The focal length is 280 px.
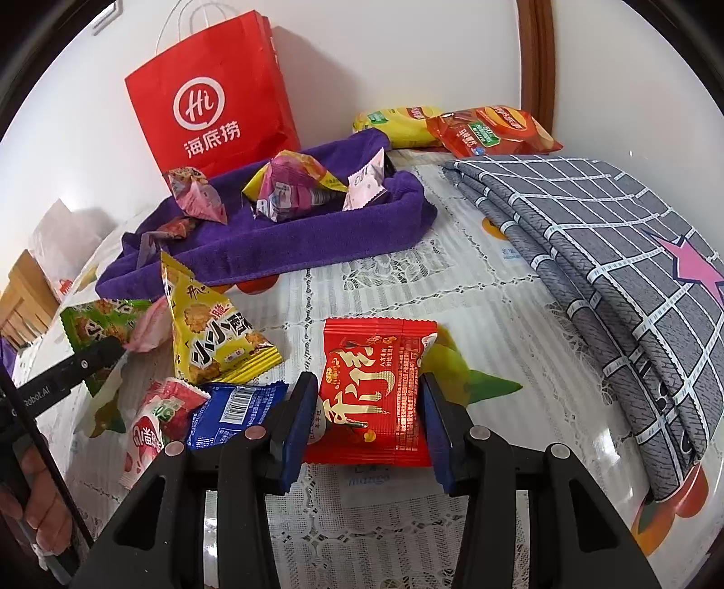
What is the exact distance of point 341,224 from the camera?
0.178 metres

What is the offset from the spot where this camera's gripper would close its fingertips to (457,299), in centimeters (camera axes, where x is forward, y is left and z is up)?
(3.2, -5.2, 4.2)

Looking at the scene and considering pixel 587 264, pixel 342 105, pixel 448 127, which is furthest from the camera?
pixel 342 105

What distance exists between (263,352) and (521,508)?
0.150m

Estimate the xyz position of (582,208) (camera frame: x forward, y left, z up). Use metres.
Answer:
(0.172, -0.180, 0.085)

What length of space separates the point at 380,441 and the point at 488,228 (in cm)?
18.0

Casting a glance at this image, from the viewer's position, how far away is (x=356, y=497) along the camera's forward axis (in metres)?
0.095

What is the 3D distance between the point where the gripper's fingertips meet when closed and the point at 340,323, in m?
0.034

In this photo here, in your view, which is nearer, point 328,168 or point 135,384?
point 135,384

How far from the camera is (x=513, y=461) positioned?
0.061m

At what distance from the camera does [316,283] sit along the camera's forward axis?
18.8 cm

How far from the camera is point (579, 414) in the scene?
0.327 ft

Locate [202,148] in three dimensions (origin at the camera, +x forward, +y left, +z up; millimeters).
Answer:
(313, 246, 239)

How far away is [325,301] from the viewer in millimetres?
177

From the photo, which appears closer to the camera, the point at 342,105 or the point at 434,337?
the point at 434,337

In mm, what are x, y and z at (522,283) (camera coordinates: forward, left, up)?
(162, -101, 17)

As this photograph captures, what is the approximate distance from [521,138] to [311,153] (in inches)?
10.96

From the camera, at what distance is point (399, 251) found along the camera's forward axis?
0.199 metres

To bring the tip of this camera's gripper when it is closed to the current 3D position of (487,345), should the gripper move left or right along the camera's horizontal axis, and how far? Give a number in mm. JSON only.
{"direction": "right", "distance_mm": 63}

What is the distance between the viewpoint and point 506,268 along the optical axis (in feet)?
0.563

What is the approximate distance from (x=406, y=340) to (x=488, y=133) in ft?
1.018

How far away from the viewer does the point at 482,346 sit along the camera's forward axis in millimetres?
138

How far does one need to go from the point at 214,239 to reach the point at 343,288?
0.171 metres

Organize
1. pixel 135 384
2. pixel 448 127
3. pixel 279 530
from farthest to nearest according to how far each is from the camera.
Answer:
pixel 448 127, pixel 135 384, pixel 279 530

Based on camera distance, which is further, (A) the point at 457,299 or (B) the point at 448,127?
(B) the point at 448,127

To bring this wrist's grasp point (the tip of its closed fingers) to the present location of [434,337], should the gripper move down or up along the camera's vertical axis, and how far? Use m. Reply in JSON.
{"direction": "up", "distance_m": 0.024}

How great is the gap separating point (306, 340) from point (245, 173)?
287 millimetres
